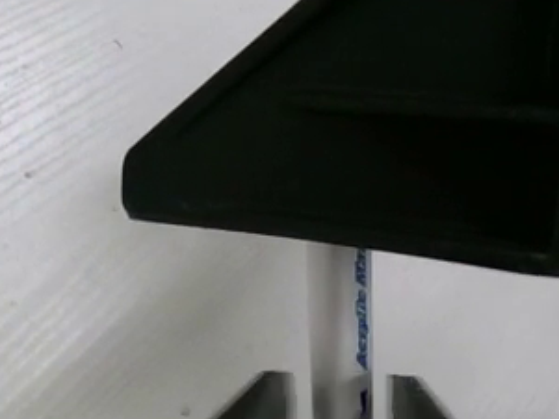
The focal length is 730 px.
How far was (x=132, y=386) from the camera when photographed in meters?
0.236

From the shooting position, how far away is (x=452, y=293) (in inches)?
12.45

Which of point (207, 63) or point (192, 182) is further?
point (207, 63)

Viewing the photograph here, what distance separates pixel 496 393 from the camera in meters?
0.313

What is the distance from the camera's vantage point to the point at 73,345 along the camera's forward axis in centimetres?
23.1

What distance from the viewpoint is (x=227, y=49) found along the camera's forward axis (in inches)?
11.57

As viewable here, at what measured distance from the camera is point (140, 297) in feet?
0.809

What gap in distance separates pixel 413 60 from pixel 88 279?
0.151m

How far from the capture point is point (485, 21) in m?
0.120

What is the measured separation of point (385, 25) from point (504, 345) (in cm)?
23.6

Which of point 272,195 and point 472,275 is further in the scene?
point 472,275

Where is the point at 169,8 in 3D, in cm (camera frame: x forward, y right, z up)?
(28.7, -3.9, 7.3)

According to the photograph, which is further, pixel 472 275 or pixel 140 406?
pixel 472 275

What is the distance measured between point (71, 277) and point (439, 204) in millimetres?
149

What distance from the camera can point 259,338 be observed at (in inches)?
10.36

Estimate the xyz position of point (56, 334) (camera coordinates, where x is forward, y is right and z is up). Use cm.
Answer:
(23.0, -6.8, -3.9)

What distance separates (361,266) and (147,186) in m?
0.042

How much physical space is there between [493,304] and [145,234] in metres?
0.165

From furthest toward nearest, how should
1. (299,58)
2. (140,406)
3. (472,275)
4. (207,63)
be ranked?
(472,275) → (207,63) → (140,406) → (299,58)

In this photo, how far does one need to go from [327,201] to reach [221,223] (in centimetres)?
2.0

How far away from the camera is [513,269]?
0.364 feet

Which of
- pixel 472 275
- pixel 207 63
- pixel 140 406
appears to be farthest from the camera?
pixel 472 275

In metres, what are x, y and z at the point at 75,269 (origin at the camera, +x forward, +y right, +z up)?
(0.239, -0.064, -0.020)
